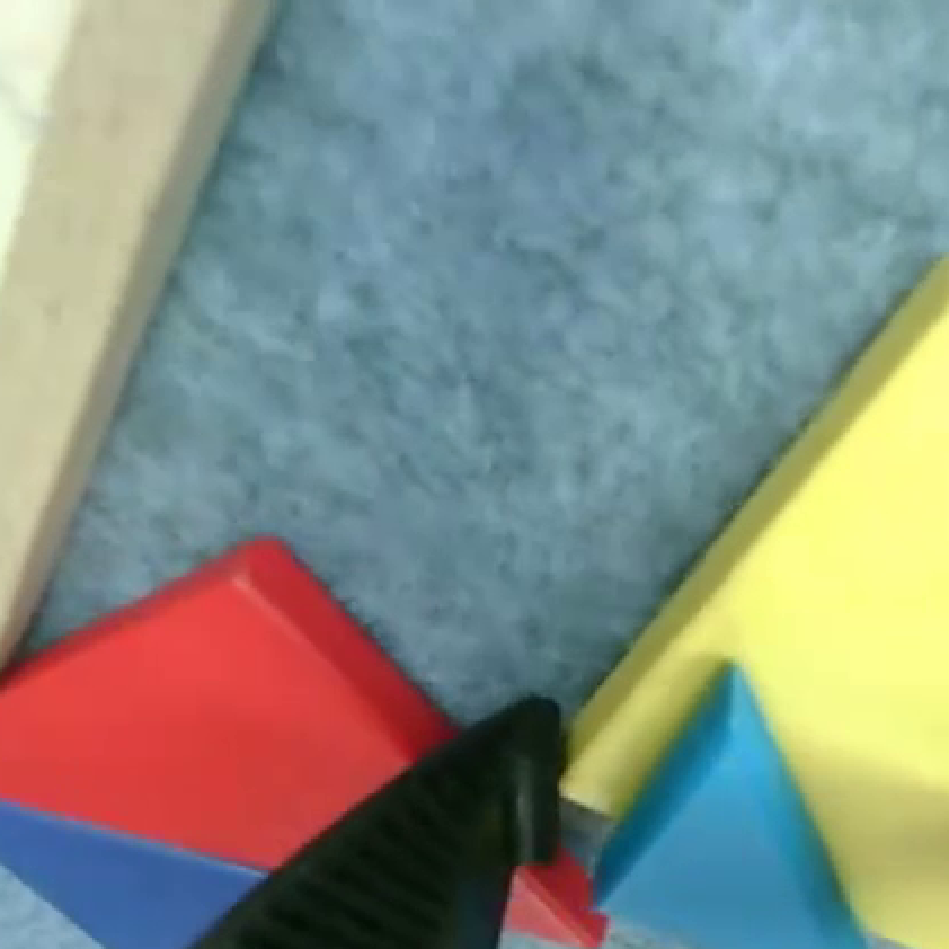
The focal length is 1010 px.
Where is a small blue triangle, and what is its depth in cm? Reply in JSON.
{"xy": [715, 862], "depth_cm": 10.2}
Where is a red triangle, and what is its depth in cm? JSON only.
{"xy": [219, 715], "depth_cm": 11.3}
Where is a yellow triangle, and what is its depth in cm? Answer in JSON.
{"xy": [850, 587], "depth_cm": 8.9}
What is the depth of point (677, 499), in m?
0.098
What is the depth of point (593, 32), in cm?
7.5
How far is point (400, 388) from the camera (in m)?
0.095
